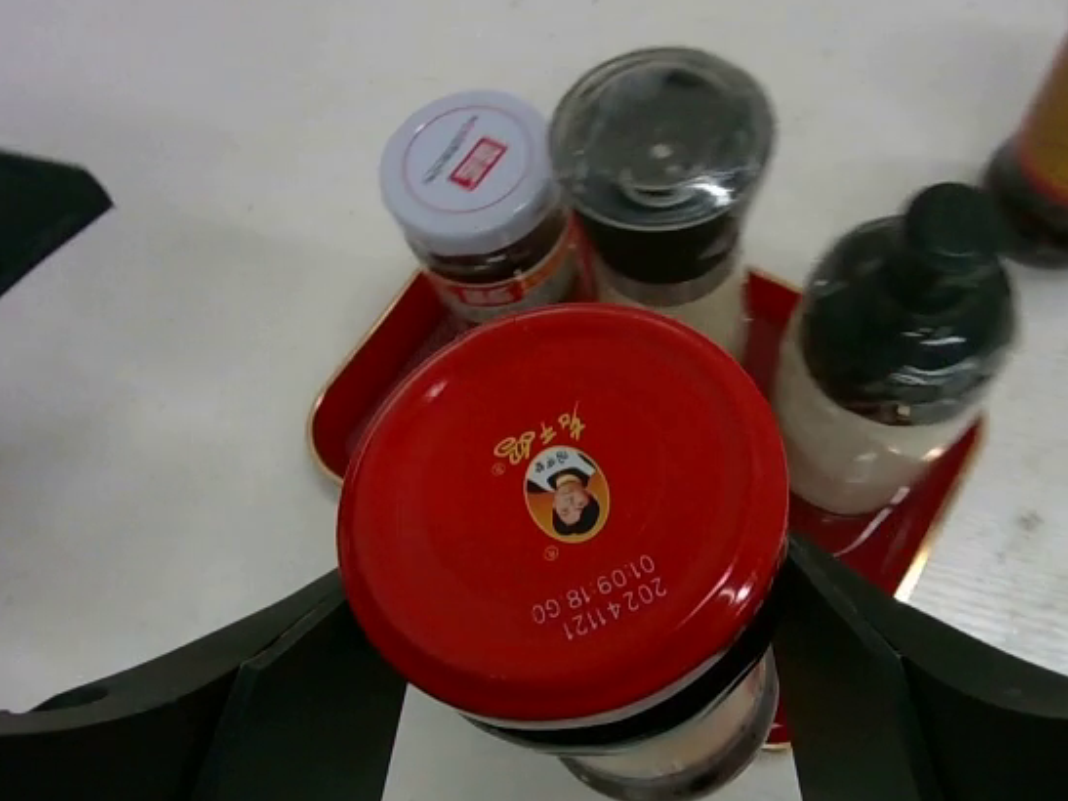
[request] what depth is the red tray at
[reply] 0.295 metres.
[request] what depth is the round black-capped bottle @ [899, 337] at
[reply] 0.199 metres.
[request] what depth is the red-capped jar @ [565, 512] at
[reply] 0.108 metres.
[request] Say how far the round black-capped bottle @ [899, 337] is from the red tray @ [885, 546].
[reply] 0.120 metres.
[request] Can I get the width of the round black-capped bottle @ [899, 337]?
[reply] 0.057 metres.
